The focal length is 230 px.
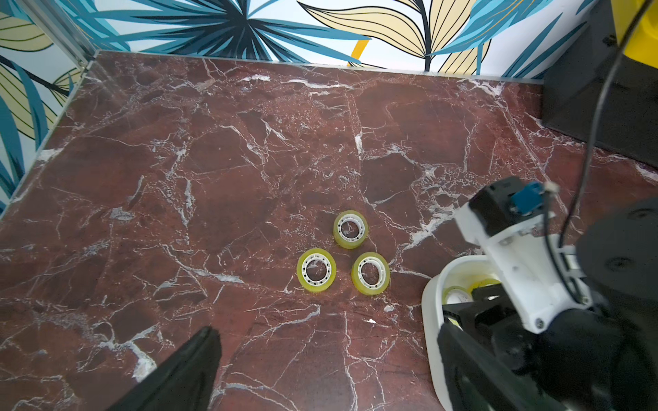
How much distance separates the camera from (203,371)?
8.4cm

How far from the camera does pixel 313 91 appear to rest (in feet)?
1.350

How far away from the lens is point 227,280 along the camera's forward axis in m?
0.283

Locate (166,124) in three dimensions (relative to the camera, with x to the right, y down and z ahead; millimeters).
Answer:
(-255, -118, 363)

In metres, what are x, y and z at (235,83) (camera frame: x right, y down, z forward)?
(-0.162, -0.199, 0.404)

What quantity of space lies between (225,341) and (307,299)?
0.328 ft

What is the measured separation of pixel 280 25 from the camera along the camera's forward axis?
40.3 centimetres

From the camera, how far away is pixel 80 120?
0.355m

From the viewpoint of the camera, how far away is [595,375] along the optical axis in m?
0.121

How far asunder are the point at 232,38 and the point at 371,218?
396mm

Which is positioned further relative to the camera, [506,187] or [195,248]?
[195,248]

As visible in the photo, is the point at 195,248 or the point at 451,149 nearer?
the point at 195,248

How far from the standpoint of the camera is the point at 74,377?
23.7 centimetres

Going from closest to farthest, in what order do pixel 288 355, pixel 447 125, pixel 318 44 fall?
pixel 288 355 < pixel 447 125 < pixel 318 44

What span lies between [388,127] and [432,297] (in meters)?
0.261

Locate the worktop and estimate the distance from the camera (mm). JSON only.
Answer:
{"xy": [214, 160], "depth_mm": 344}

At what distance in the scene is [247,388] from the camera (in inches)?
9.61

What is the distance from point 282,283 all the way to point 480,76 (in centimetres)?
51.9
